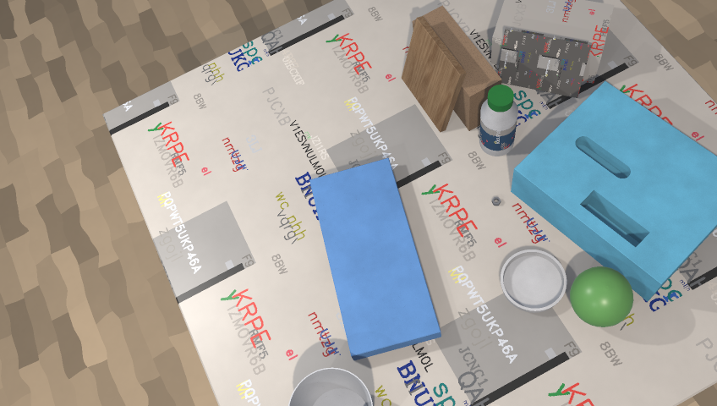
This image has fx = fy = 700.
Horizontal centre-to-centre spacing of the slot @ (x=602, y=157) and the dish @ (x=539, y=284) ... 0.156 metres
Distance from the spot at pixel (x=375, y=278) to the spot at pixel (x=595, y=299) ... 0.247 metres
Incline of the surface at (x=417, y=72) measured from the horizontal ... 73°
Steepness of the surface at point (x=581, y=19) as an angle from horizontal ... 0°
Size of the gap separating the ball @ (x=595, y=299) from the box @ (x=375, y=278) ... 0.148 metres
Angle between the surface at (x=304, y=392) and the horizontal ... 83°
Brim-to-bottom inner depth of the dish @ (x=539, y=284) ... 0.009 metres
